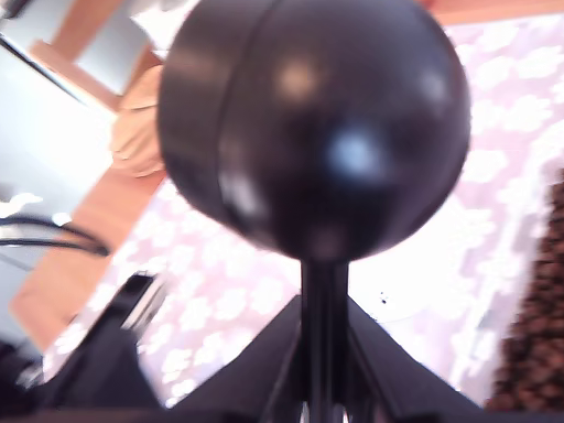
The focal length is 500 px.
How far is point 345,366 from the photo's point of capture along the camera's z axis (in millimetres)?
108

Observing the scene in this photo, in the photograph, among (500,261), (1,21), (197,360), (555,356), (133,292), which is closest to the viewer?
(133,292)

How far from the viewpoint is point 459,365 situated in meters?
0.306

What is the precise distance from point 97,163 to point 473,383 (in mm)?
2006

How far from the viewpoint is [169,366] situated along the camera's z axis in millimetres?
475

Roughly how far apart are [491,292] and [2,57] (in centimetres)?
195.8

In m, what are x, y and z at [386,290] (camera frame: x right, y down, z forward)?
(0.074, 0.056, 0.352)

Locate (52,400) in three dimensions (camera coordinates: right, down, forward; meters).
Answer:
(-0.073, 0.060, 0.166)

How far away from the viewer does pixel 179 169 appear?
0.278 ft

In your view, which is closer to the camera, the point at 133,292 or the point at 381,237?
the point at 381,237

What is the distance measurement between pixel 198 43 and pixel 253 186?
0.078 ft

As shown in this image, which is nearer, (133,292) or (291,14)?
(291,14)

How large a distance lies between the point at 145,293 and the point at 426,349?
7.76 inches

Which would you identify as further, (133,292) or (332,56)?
(133,292)

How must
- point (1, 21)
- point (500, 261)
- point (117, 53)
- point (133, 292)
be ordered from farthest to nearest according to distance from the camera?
point (117, 53)
point (1, 21)
point (500, 261)
point (133, 292)

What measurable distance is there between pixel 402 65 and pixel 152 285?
0.173 metres

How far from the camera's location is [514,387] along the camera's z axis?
248 millimetres

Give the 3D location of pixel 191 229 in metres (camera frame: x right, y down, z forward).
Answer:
(-0.102, 0.020, 0.570)

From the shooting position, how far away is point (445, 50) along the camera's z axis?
0.076m

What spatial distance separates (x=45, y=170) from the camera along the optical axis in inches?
77.59

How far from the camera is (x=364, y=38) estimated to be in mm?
70

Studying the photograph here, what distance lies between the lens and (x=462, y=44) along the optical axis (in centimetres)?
45.3
